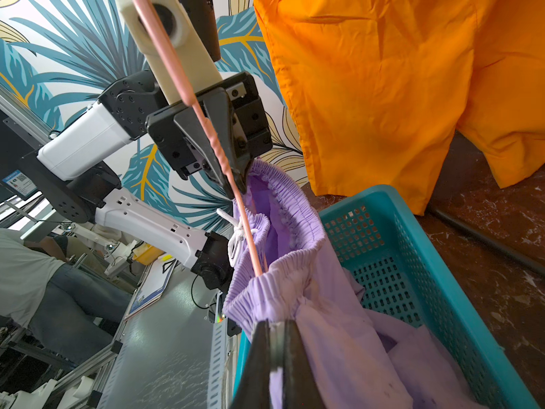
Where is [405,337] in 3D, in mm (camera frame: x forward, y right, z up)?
(249, 145, -134)

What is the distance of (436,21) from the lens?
0.968ft

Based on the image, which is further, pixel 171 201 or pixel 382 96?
pixel 171 201

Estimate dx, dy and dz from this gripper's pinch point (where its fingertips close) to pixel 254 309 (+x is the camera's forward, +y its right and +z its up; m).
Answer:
(0.008, -0.009, 0.005)

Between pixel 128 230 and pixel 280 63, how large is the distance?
0.418 meters

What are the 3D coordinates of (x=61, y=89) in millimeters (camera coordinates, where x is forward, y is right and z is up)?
(583, -535, 273)

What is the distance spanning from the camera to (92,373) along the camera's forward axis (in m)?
0.707

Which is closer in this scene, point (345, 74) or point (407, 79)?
point (407, 79)

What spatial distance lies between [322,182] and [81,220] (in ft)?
1.610

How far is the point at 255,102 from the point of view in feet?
0.686

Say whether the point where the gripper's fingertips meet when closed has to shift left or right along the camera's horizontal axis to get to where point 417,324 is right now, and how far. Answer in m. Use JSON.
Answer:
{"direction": "right", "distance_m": 0.184}

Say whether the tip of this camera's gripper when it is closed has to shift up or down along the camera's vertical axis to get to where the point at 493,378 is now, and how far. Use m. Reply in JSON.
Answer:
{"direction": "down", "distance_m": 0.067}

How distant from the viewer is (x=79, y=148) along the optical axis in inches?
13.08

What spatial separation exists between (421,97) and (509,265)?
249 mm

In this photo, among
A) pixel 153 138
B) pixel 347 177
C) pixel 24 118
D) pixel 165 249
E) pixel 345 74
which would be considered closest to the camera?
pixel 153 138

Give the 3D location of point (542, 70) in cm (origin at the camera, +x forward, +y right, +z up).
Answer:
(29.1, 35.0, 16.2)

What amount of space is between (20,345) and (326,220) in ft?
7.536

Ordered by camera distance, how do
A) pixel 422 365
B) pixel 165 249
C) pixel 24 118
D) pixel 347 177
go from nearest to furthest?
pixel 422 365 < pixel 165 249 < pixel 347 177 < pixel 24 118

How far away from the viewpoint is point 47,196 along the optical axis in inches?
14.90

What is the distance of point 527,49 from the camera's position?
0.290 metres

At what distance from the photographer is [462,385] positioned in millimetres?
212

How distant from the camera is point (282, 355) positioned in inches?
3.04

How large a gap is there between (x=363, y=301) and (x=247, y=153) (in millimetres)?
285

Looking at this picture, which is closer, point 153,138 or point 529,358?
point 153,138

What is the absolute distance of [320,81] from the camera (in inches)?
16.55

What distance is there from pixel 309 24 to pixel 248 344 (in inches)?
18.12

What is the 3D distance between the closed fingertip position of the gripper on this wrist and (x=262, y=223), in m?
0.116
